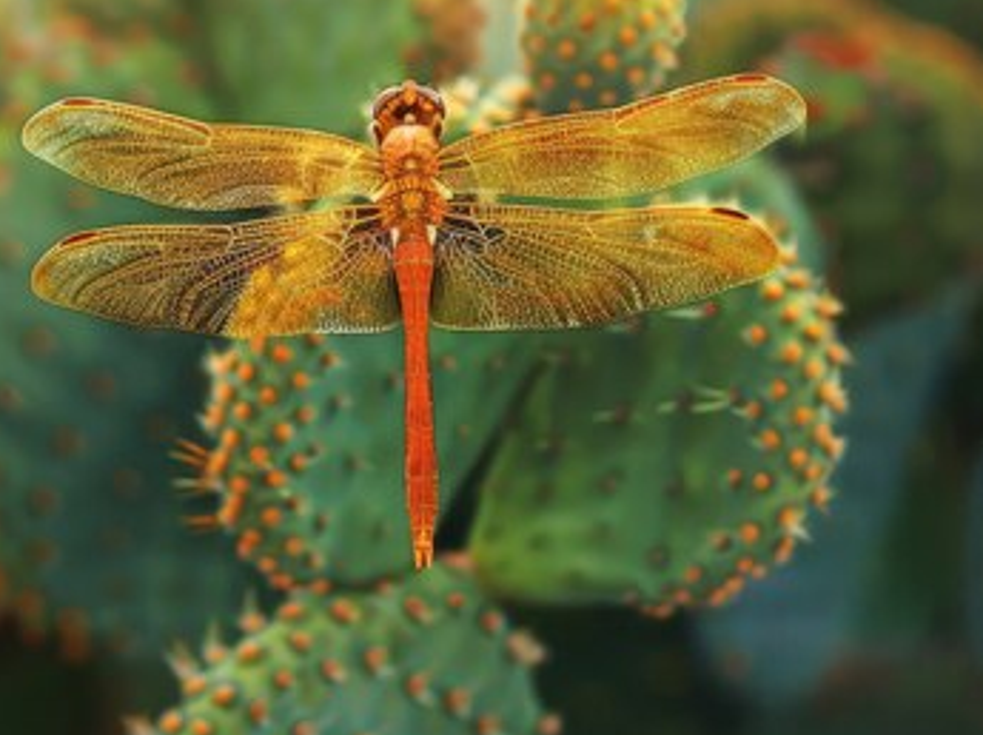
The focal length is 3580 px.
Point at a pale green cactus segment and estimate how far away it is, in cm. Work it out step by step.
Location: (55, 380)
Edge pixels: (21, 72), (106, 648)
Size in the image = √((106 − 21)² + (648 − 72)²) = 582 px
Actual size ≈ 7.8 cm
Depth = focal length × actual size / size in the image = 3580 × 7.8 / 582 = 48.0 cm
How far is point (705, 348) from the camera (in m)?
0.415
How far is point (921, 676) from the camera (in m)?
0.506
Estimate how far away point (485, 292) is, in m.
0.401
